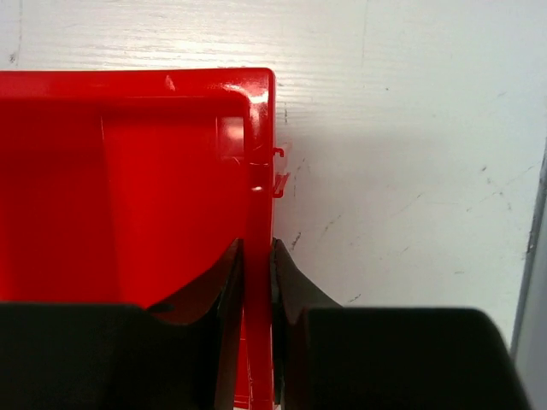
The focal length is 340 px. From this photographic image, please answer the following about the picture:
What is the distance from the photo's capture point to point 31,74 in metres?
0.116

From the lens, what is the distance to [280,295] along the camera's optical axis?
0.087 metres

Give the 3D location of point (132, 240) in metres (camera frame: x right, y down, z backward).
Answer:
(-0.082, 0.018, -0.194)

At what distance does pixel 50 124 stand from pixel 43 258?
6.8 centimetres

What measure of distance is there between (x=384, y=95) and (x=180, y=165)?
128mm

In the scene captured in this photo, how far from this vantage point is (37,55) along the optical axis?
18.3cm

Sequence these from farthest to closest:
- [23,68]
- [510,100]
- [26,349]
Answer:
1. [510,100]
2. [23,68]
3. [26,349]

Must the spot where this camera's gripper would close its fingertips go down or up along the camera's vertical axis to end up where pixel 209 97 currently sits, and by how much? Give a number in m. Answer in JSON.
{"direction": "up", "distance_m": 0.054}

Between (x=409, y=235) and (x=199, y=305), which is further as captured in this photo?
(x=409, y=235)

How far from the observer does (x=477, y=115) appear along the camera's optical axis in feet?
0.692

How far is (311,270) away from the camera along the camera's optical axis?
225mm

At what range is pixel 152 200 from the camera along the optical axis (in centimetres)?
18.8

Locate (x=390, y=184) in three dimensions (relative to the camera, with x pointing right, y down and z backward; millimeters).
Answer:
(75, -16, -216)

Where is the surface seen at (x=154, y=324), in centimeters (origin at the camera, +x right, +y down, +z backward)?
(-1.5, 1.4, -4.1)

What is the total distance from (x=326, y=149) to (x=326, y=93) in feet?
0.108

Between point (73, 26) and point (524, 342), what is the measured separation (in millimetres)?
375

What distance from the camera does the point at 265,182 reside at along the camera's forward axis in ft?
0.382

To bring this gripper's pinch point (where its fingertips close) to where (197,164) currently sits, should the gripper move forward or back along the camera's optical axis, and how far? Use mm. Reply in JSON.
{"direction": "forward", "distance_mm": 32}

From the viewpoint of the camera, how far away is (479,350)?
0.032 meters

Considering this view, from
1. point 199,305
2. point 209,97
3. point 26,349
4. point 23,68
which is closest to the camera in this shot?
point 26,349

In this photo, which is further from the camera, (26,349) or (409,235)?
(409,235)

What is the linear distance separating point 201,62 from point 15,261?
0.141 metres

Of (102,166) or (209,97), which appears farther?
(102,166)

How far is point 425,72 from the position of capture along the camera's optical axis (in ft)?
0.662

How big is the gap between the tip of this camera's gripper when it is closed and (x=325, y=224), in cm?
8.0

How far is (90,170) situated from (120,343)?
0.175 metres

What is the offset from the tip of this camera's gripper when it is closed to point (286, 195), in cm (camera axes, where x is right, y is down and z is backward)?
(1.4, -2.6, -6.3)
